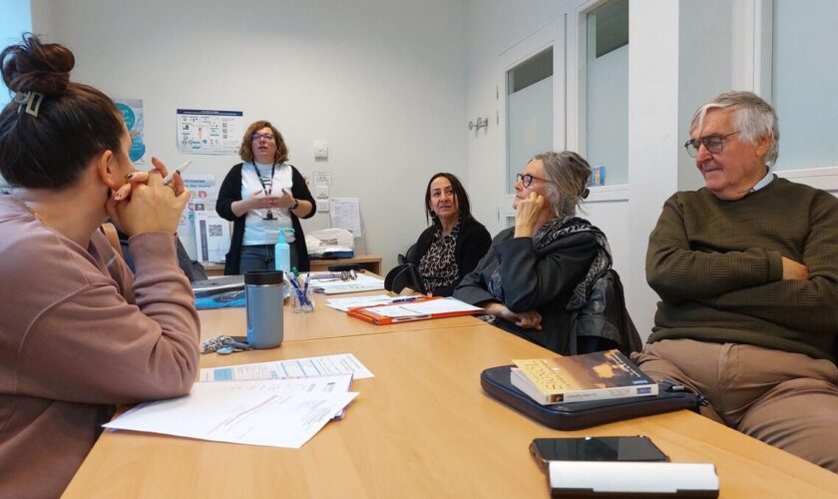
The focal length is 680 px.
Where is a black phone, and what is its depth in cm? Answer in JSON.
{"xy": [596, 449], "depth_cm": 67.4}
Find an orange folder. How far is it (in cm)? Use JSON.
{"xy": [393, 320], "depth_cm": 133.9}
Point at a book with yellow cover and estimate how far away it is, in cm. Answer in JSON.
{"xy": [581, 378], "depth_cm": 83.0}
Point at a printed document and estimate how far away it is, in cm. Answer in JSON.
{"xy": [243, 411], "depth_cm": 81.3}
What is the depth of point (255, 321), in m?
1.12
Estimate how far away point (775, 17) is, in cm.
186.0
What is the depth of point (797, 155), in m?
1.77
